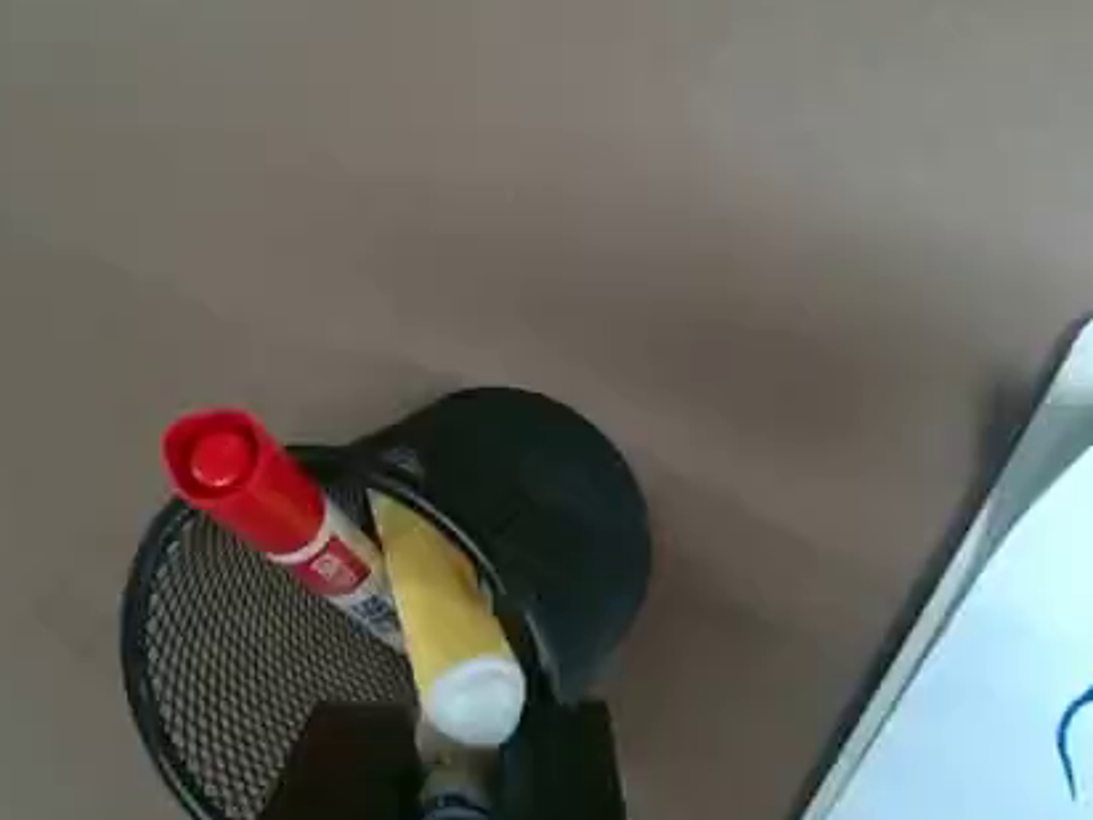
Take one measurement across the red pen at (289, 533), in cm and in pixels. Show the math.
True span ≈ 1.4 cm
Endpoints: (268, 555), (328, 495)
Span in the image = √((328 − 268)² + (555 − 495)²) = 85 px
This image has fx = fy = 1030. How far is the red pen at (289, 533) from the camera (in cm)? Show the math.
Depth = focal length × true span / span in the image = 1030 × 1.4 / 85 = 17.0 cm
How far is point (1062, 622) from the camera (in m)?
0.233
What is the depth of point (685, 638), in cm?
26.6
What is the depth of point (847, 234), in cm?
23.5
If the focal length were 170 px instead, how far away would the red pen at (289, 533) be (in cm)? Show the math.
Depth = focal length × true span / span in the image = 170 × 1.4 / 85 = 2.8 cm
